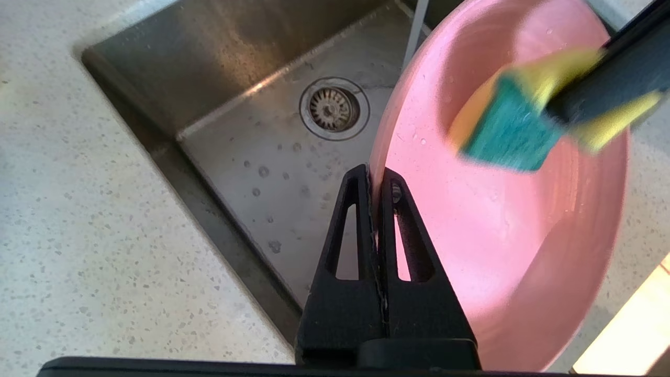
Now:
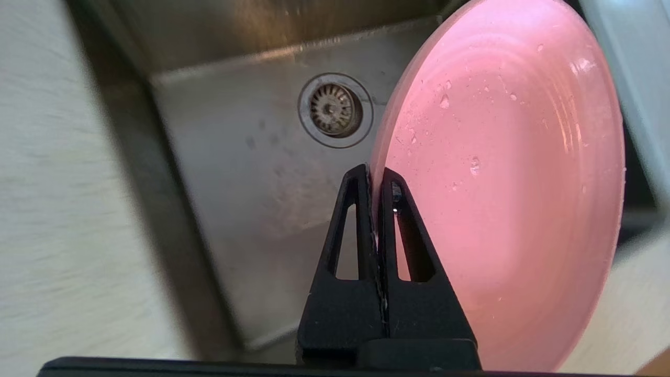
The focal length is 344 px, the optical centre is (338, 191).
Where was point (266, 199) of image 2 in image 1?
[298, 202]
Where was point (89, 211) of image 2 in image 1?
[153, 221]
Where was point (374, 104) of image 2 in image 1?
[366, 92]
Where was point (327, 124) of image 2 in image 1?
[331, 123]
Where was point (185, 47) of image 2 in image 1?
[193, 99]
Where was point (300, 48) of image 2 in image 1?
[286, 68]
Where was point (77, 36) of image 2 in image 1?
[111, 103]
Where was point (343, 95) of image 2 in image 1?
[337, 94]
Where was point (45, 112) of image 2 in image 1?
[104, 160]
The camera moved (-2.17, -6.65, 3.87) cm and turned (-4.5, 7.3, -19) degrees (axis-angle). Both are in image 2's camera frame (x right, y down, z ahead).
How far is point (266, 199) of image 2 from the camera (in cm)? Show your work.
Match in image 1: (298, 202)
Lens distortion: small
Corrected for the turn = (298, 202) rotated by (4.5, -7.3, 19) degrees = (256, 154)
Shift in y = 154 − 199 = -45 px
Pixels from centre = 154 − 191 = -37 px
Depth = (focal length × move down − pixels from centre × move ahead) / shift = (344 × (-6.65) − (-37) × 3.87) / (-45) = (-2287.6 − (-143.19)) / (-45) = -2144.41 / (-45) = 47.7 cm
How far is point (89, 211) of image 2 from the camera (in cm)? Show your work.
Match in image 1: (153, 221)
Lens distortion: small
Corrected for the turn = (153, 221) rotated by (4.5, -7.3, 19) degrees = (97, 121)
Shift in y = 121 − 211 = -90 px
Pixels from centre = 121 − 191 = -70 px
Depth = (focal length × move down − pixels from centre × move ahead) / shift = (344 × (-6.65) − (-70) × 3.87) / (-90) = (-2287.6 − (-270.9)) / (-90) = -2016.7 / (-90) = 22.4 cm
